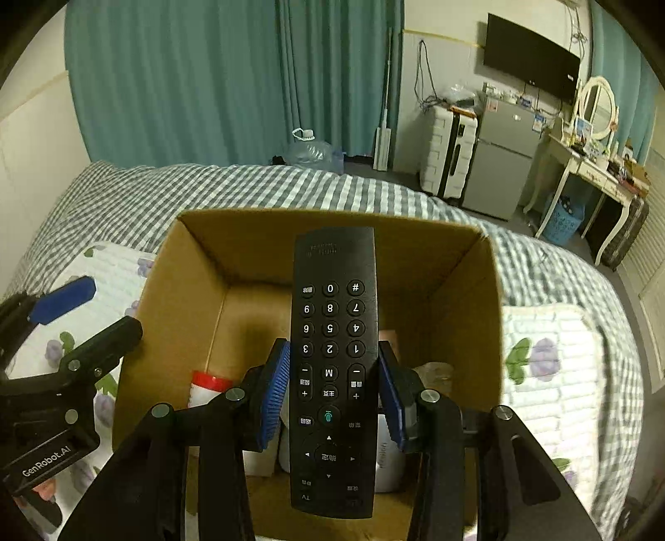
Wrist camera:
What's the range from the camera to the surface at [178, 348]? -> approx. 16.9 cm
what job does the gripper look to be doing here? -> Moving a remote into or out of a cardboard box.
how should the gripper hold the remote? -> By its long side edges, gently, off the buttons.
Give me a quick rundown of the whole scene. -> This is a bedroom, with an open cardboard box on a bed that has checked and floral covers. A black two-jaw gripper is in the foreground with a black remote between its jaws, over the box. Teal curtains, a suitcase, a small grey fridge, a wall-mounted TV and a white vanity table are in the background.
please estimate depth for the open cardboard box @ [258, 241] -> approx. 18.8 cm
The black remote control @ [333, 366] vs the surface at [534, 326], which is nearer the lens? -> the black remote control @ [333, 366]
